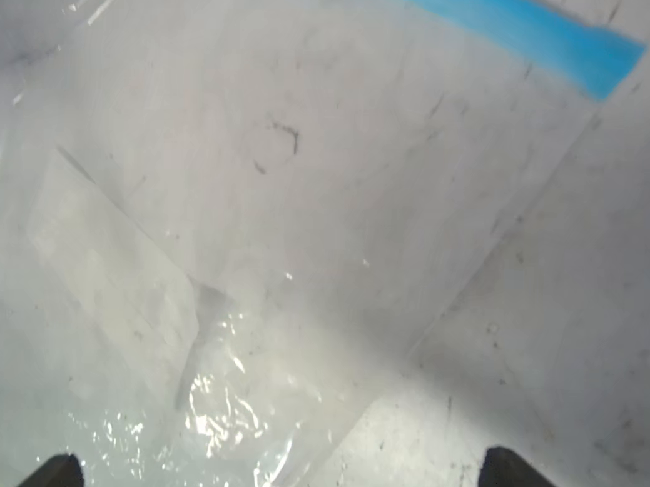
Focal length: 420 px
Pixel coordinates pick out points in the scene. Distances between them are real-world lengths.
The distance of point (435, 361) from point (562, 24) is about 4 in.
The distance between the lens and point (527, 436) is 5 in.
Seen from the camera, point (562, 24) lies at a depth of 5 in.
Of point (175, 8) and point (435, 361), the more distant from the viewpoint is point (175, 8).
